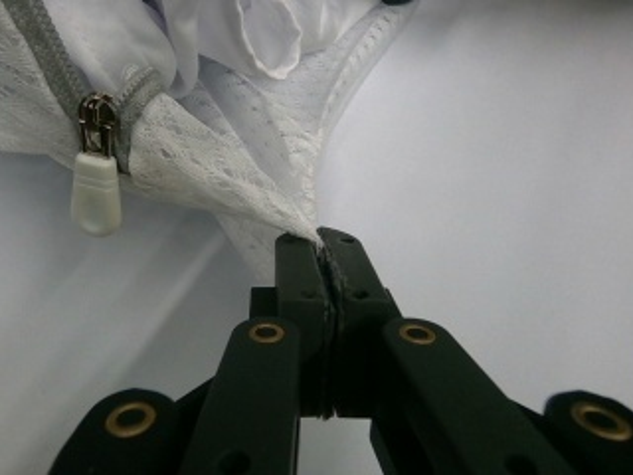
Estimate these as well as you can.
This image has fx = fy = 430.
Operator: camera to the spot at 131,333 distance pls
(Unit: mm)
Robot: Approx. 114 mm
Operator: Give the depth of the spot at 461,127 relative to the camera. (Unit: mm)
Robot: Approx. 171 mm
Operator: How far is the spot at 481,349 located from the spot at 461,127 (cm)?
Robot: Approx. 8.4 cm
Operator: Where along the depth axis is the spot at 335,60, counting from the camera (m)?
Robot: Approx. 0.162 m
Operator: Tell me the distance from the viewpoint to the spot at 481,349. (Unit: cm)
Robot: Approx. 14.3 cm
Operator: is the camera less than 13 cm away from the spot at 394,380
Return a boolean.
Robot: True
